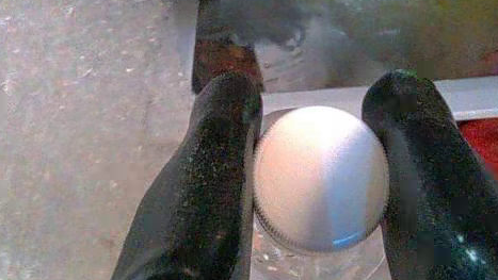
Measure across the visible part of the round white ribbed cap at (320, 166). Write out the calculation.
True size ≈ 2.6 cm
Edge pixels: (320, 106), (320, 251)
Size in pixels = 251 − 106 = 145 px
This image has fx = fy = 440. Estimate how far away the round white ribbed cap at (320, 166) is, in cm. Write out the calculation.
Depth = focal length × true size / size in pixels = 440 × 2.6 / 145 = 7.9 cm
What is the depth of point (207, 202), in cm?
6.1
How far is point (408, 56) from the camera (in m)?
0.429
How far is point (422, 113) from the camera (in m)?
0.079
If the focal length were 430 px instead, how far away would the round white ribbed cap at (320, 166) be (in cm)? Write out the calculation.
Depth = focal length × true size / size in pixels = 430 × 2.6 / 145 = 7.7 cm
